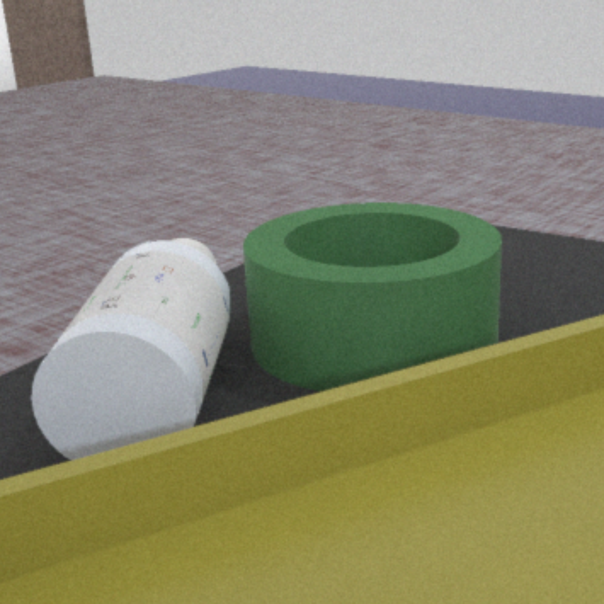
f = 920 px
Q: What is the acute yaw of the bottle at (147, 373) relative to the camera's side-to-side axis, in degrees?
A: Roughly 87 degrees.
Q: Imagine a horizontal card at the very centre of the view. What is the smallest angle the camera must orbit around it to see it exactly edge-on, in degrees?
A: Roughly 22 degrees.
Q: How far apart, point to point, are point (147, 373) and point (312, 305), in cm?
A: Roughly 8 cm.
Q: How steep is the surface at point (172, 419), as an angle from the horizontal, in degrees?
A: Roughly 90 degrees.
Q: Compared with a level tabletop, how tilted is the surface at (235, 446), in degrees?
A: Roughly 90 degrees.
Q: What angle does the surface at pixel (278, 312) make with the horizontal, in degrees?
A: Roughly 90 degrees.
